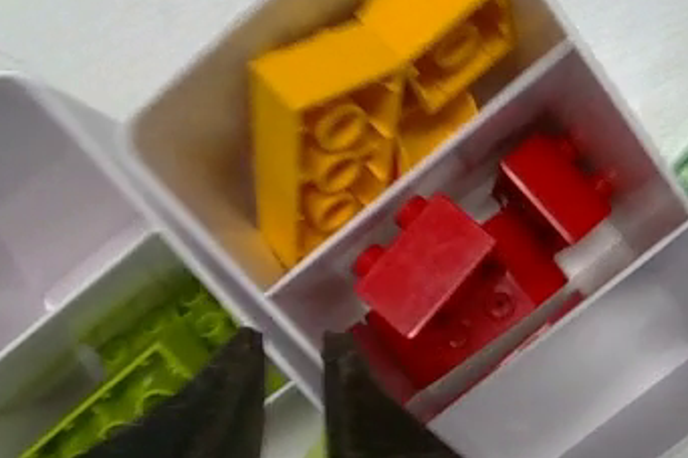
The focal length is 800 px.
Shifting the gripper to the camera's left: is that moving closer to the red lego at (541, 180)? no
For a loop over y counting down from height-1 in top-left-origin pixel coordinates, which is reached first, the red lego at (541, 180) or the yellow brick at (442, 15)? the red lego
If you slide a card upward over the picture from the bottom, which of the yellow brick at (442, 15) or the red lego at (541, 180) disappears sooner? the red lego
